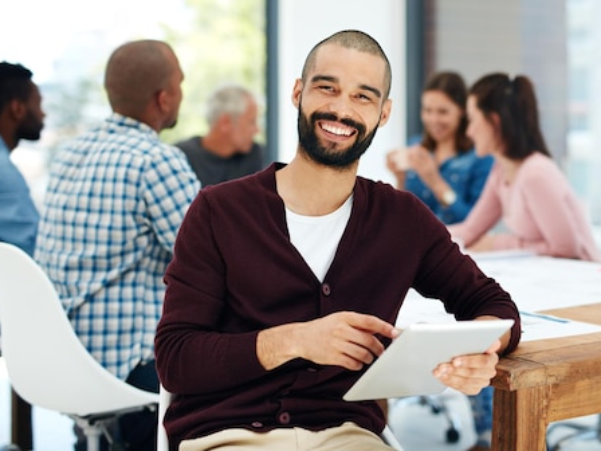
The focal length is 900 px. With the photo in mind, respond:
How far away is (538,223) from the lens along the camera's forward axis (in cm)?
289

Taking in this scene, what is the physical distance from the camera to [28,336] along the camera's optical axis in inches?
80.4

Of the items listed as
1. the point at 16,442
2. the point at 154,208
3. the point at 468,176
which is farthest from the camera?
the point at 468,176

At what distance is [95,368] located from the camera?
6.71 feet

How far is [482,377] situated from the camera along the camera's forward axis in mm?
1335

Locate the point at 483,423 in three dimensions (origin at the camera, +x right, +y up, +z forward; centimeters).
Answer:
(65, -70, 316)

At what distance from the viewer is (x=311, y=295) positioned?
1521mm

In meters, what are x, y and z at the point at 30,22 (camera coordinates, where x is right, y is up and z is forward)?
(-1.45, 1.09, 4.87)

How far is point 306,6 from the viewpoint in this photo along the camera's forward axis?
5.44 m

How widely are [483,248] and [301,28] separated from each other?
8.86ft

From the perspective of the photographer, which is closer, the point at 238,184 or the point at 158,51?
the point at 238,184

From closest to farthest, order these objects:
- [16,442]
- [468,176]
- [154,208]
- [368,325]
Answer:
[368,325] < [154,208] < [16,442] < [468,176]

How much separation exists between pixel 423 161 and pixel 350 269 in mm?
2124

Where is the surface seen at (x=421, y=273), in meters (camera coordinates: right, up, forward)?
(0.22, -0.09, 1.62)

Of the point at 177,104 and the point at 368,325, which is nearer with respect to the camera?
the point at 368,325

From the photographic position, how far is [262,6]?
558 cm

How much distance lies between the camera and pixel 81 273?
226 cm

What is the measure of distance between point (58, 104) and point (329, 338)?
13.1ft

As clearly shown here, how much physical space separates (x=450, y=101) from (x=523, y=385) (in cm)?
252

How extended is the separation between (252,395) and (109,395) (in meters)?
0.72

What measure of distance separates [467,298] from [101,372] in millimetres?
904

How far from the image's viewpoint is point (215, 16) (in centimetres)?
540

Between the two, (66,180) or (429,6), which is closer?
(66,180)
